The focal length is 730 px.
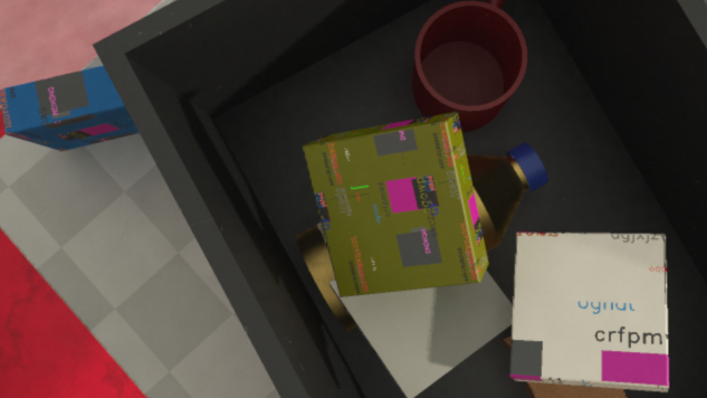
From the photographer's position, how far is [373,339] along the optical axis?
0.398 m

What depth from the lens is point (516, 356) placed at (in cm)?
37.3

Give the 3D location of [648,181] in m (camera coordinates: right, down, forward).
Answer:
(0.201, -0.012, 0.486)

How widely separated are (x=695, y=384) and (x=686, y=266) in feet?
0.257

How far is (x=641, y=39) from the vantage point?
0.386 meters

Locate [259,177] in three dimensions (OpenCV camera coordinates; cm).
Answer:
(-6.4, -1.5, 50.6)

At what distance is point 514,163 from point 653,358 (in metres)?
0.150

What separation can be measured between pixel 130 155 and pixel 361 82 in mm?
167

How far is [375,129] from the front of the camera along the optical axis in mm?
369

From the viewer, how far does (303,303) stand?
45.2 centimetres

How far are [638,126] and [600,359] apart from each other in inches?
6.61

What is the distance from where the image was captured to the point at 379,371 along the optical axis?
1.616 ft

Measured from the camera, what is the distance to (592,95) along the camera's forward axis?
0.497 meters

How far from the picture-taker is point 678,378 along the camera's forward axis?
1.576 ft
